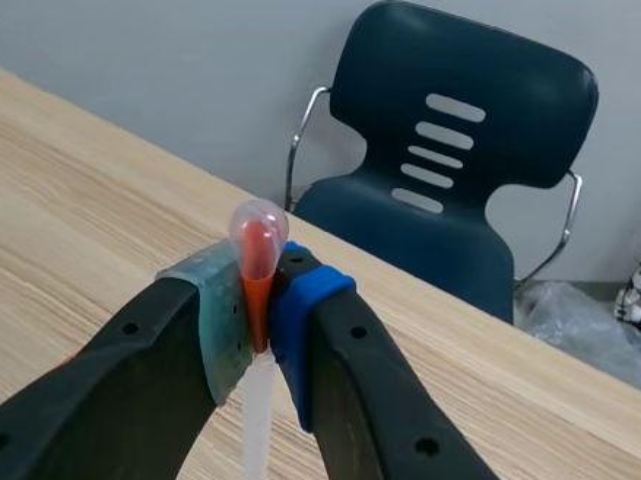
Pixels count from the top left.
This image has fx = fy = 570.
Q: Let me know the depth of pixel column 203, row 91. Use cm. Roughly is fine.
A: Approx. 113 cm
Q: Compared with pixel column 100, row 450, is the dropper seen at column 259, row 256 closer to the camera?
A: No
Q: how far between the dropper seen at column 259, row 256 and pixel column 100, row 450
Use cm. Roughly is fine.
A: Approx. 4 cm
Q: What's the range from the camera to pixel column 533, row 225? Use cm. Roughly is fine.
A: Approx. 149 cm
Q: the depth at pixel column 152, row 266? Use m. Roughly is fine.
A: Approx. 0.44 m
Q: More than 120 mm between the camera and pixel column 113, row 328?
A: No
